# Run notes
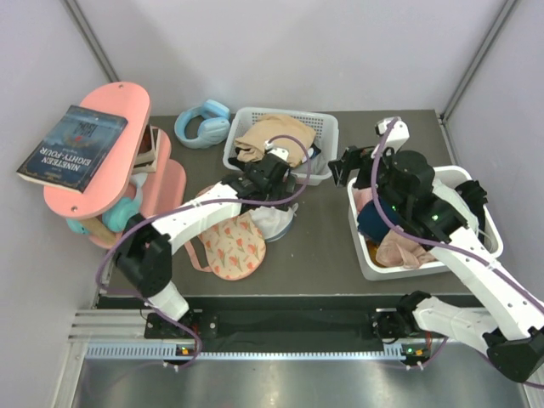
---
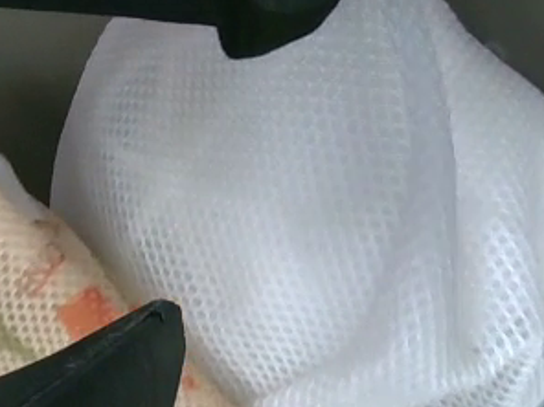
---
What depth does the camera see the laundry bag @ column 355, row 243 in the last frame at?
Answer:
Around 0.194 m.
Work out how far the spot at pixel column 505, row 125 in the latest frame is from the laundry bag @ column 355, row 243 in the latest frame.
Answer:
Around 0.056 m.
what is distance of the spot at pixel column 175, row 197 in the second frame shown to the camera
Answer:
Around 0.216 m.
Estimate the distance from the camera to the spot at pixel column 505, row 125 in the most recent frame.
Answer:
Around 0.201 m.
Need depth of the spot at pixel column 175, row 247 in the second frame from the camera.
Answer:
Around 0.217 m.
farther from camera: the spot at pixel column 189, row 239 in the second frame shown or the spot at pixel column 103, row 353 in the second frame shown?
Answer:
The spot at pixel column 189, row 239 in the second frame shown.
